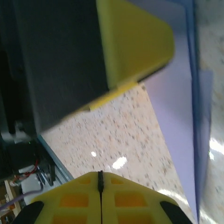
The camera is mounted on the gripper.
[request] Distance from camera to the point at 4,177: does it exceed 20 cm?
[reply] Yes
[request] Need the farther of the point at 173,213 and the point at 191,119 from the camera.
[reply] point at 191,119
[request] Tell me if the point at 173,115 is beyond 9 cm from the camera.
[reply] Yes
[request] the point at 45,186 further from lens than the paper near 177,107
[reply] Yes
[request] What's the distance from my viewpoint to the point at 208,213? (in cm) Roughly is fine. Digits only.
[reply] 12
